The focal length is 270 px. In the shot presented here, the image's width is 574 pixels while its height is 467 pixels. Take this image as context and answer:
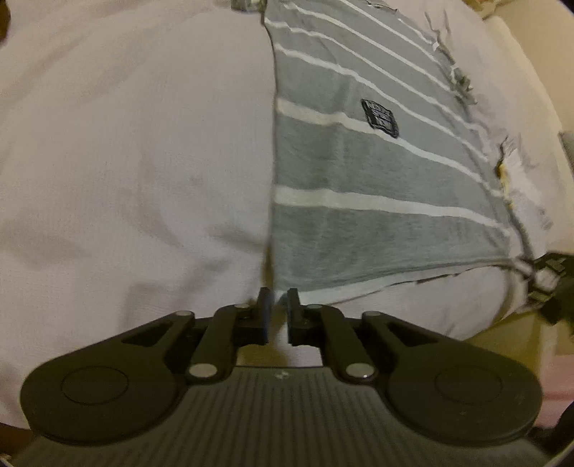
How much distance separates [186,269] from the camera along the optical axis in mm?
152

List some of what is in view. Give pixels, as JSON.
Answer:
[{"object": "shirt", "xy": [377, 172]}, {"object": "bedcover", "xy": [126, 162]}]

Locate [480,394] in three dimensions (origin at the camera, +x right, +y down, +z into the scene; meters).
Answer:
(0.047, 0.038, 0.043)

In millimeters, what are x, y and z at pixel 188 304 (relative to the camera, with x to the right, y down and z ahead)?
(-58, 41, 148)

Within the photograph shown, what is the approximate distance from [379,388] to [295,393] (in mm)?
20

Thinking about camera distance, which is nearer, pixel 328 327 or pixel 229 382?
pixel 229 382

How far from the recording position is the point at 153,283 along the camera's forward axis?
13.9cm

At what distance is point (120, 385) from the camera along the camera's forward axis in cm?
4.7

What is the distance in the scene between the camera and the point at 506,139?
51.7cm

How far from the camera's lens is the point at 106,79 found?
14.8cm

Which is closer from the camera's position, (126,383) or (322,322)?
(126,383)

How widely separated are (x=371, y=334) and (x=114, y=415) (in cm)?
8.1

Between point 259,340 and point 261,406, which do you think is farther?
point 259,340

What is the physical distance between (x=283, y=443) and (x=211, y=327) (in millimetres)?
54

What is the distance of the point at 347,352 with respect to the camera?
7.0 cm

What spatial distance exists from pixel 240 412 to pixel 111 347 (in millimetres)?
44

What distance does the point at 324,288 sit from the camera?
0.630 feet

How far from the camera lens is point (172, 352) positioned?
0.068 m
